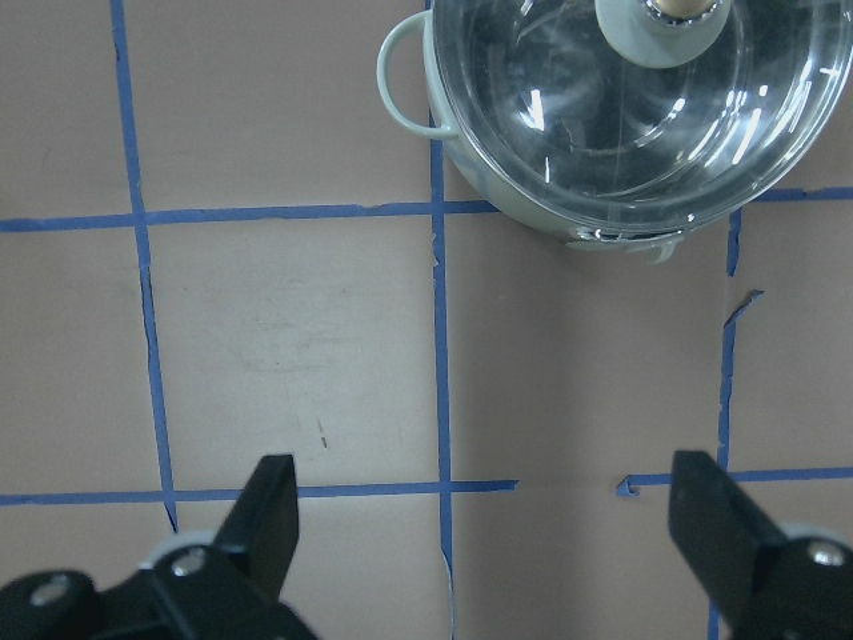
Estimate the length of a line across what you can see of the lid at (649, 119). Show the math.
True size: about 21.3 cm
Opposite edges: (457, 119), (825, 119)
Apparent size = 825 - 457 = 368 px
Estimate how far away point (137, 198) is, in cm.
49.5
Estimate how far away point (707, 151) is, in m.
0.413
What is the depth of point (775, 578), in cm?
9.8
